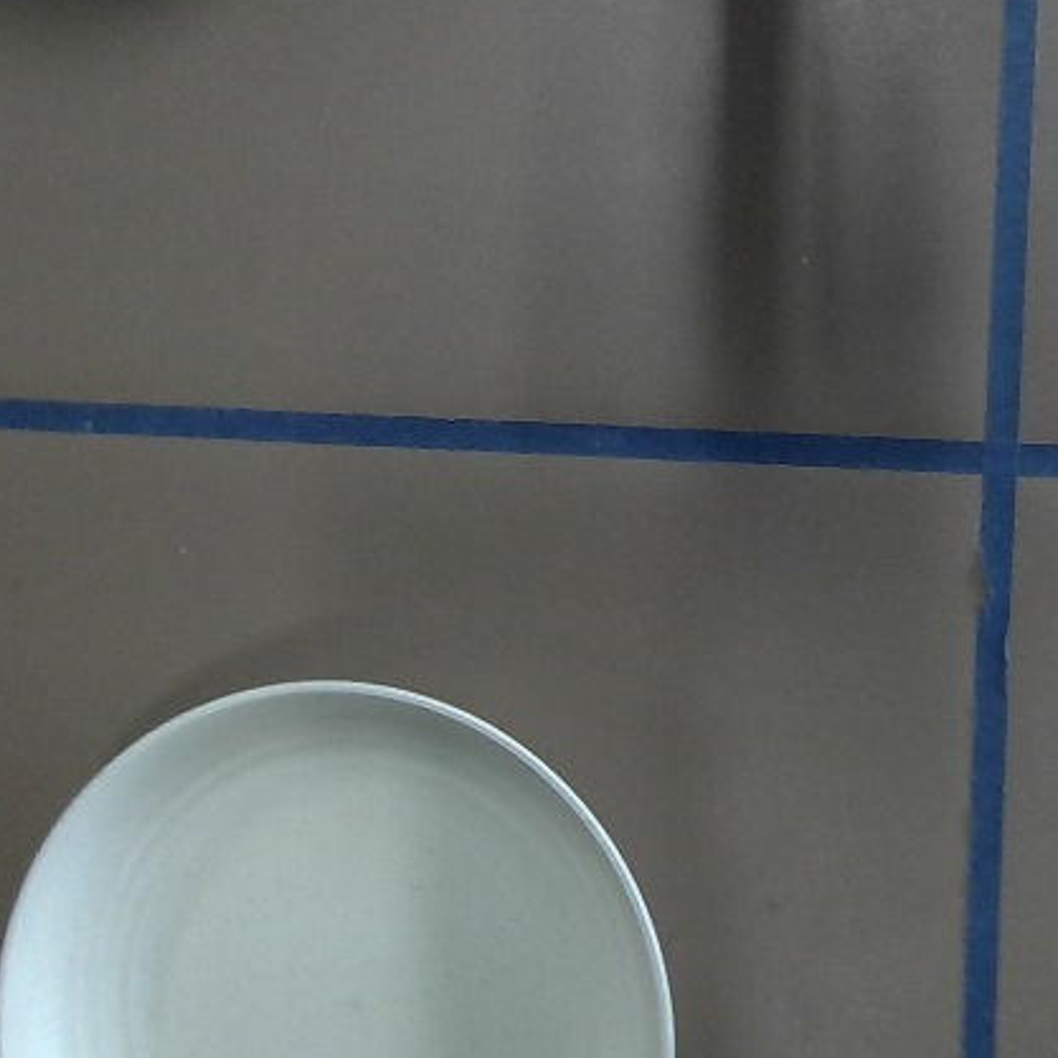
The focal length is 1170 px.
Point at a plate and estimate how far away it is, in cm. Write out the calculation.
Pixel: (331, 896)
Endpoints: (21, 890), (638, 890)
Span in the image = 638 - 21 = 617 px
Real span ≈ 18.5 cm
Depth = focal length * real span / span in the image = 1170 * 18.5 / 617 = 35.1 cm
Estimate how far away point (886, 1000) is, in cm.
35.7
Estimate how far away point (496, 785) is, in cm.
36.0
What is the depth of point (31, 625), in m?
0.380
